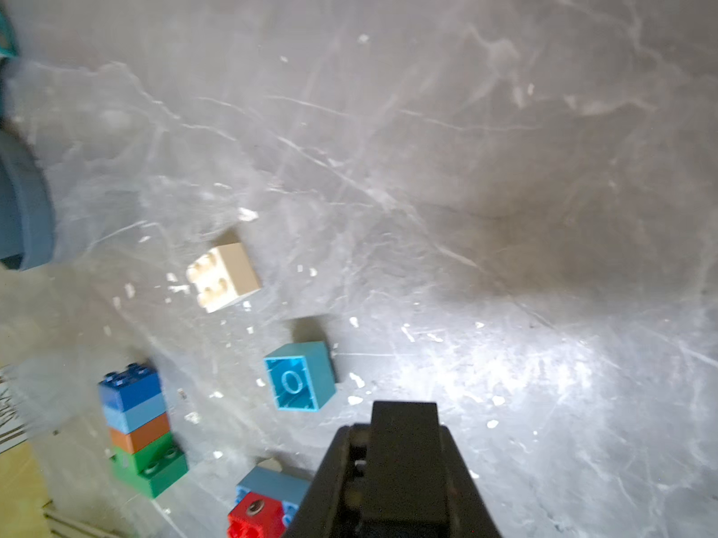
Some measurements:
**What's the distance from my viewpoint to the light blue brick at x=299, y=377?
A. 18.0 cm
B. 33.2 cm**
A

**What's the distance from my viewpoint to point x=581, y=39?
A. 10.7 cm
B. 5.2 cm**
A

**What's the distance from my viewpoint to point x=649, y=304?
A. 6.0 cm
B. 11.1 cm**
B

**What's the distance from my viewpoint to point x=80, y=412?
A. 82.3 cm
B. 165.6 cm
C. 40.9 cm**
C

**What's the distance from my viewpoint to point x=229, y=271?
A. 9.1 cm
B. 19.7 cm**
B

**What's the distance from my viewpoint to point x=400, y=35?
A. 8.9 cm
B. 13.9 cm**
B

